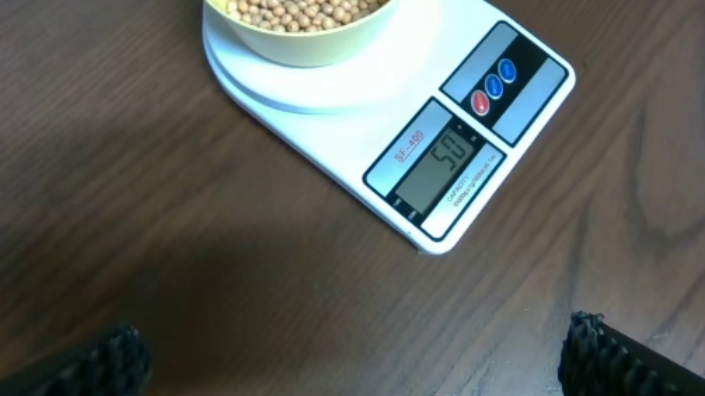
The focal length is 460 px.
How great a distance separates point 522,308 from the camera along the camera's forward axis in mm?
245

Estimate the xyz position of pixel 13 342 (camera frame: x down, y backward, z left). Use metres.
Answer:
(0.076, -0.240, 0.178)

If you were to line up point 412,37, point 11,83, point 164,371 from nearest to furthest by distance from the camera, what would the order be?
1. point 164,371
2. point 412,37
3. point 11,83

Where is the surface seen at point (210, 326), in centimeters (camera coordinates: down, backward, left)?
(6.8, -24.2, 7.5)

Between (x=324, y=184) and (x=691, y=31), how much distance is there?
0.274 metres

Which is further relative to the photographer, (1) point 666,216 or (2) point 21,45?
(2) point 21,45

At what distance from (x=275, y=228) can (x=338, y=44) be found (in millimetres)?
107

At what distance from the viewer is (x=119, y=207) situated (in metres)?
0.264

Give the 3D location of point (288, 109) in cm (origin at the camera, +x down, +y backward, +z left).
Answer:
(-5.0, -25.6, 3.6)

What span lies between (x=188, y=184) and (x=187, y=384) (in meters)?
0.110

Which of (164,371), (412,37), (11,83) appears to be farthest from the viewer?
(11,83)

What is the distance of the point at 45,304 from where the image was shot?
24.6 centimetres

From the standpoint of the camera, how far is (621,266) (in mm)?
252

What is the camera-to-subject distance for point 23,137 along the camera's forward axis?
0.914 feet

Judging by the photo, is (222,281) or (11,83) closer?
(222,281)

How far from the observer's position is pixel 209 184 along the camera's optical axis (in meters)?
0.268

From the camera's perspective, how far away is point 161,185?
26.8 cm

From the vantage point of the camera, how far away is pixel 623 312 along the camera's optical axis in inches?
9.60

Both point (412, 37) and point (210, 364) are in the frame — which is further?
point (412, 37)

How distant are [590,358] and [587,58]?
26.7 cm

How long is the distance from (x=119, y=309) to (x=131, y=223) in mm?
48

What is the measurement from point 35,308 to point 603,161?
33.4cm

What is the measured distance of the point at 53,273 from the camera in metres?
0.251
